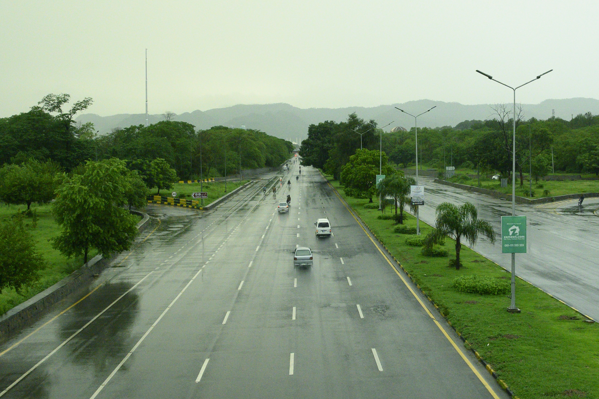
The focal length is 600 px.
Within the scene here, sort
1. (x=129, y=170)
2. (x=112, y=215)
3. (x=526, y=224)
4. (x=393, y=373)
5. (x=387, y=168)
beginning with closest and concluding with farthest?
(x=393, y=373)
(x=526, y=224)
(x=112, y=215)
(x=129, y=170)
(x=387, y=168)

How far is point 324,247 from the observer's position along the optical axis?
47.8m

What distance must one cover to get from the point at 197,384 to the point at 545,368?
1112 cm

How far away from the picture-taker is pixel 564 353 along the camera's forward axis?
1988 cm

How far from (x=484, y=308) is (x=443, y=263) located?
1154 cm

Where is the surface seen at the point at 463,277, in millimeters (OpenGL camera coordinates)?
(9019, -4305, -32317)

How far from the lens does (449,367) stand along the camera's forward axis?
19.9m

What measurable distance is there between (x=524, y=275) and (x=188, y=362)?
20.8 metres

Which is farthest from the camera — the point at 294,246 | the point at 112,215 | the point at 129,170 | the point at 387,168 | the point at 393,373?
the point at 387,168

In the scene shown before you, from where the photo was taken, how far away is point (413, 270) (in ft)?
117

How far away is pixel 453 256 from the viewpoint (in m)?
39.2

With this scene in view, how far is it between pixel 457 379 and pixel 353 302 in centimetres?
1122

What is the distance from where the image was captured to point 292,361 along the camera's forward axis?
850 inches

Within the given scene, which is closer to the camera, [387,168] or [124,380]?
[124,380]

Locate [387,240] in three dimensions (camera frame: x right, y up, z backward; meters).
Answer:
(7.24, -3.34, -48.46)

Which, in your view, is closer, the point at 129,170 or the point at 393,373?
the point at 393,373

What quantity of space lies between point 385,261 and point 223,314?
14952 millimetres

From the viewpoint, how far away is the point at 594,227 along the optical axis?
179 feet

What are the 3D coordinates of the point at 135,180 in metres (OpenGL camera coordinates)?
(-18.80, 2.26, -73.55)

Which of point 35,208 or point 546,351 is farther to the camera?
point 35,208

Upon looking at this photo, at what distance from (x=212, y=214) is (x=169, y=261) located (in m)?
32.3

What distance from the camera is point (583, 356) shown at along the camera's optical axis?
64.3ft

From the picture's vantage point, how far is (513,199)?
2922 centimetres
